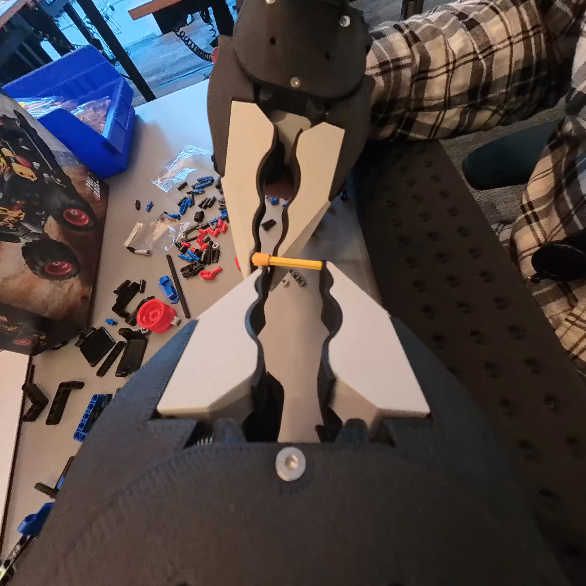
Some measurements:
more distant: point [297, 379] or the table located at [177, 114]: table located at [177, 114]
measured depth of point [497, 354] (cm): 16.0
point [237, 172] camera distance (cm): 13.8
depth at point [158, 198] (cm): 35.8
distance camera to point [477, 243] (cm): 19.4
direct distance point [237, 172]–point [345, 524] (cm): 14.9
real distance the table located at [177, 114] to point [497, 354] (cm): 58.2
